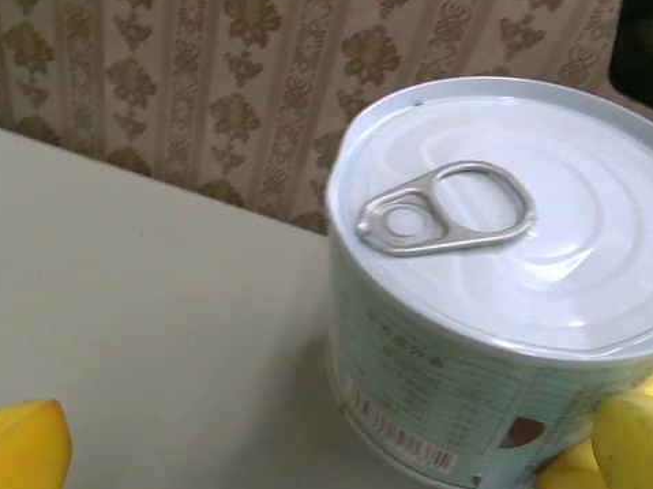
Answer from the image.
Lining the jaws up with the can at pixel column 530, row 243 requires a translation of 36 mm right and 28 mm up.
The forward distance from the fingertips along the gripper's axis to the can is 15 mm.
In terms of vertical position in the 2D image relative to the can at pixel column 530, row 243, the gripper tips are further down.
